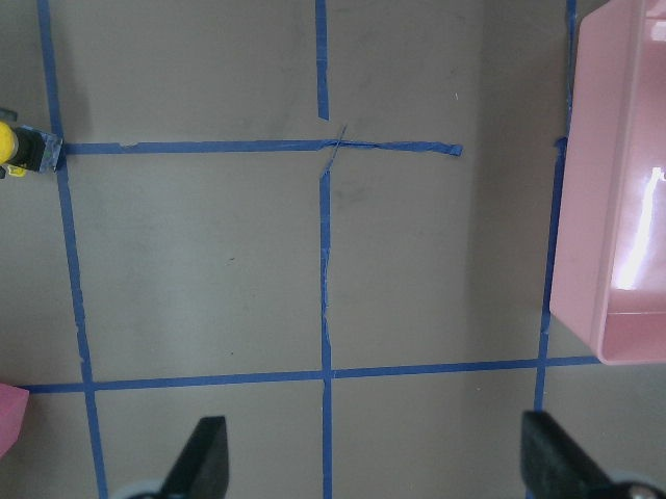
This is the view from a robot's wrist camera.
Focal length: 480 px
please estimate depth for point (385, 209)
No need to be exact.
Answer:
Approximately 48cm
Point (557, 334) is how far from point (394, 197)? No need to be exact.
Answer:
Approximately 24cm
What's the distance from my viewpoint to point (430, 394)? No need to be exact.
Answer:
Approximately 52cm
